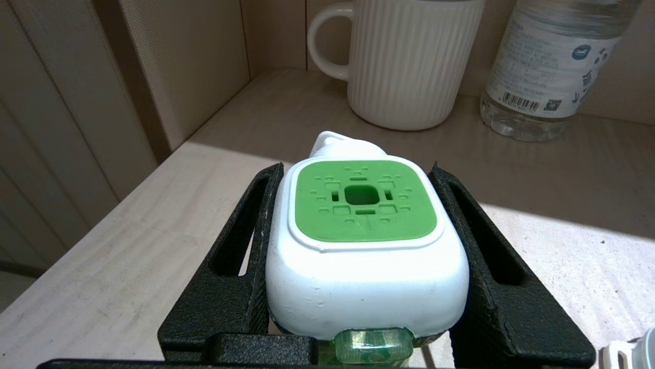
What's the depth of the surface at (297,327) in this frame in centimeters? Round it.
7 centimetres from the camera.

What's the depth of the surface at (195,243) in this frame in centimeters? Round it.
18 centimetres from the camera.

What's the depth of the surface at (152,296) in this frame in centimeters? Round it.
15 centimetres from the camera.

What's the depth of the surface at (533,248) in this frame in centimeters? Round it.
18 centimetres from the camera.

